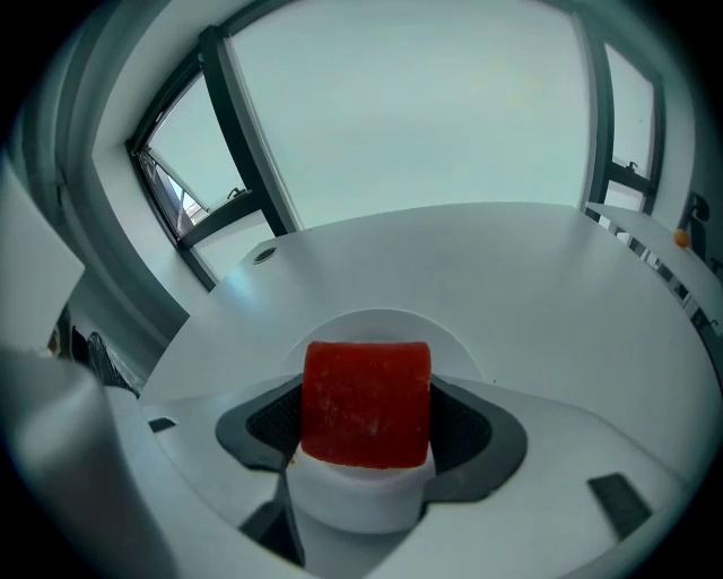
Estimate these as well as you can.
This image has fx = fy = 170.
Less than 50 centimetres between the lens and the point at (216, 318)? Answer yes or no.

yes

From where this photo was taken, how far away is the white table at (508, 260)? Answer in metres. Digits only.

0.166

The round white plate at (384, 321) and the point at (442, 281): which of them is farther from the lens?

point at (442, 281)

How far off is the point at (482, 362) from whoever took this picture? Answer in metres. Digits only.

0.100

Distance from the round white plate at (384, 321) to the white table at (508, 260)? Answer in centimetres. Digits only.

16.9

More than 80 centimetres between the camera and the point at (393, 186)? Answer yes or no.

no

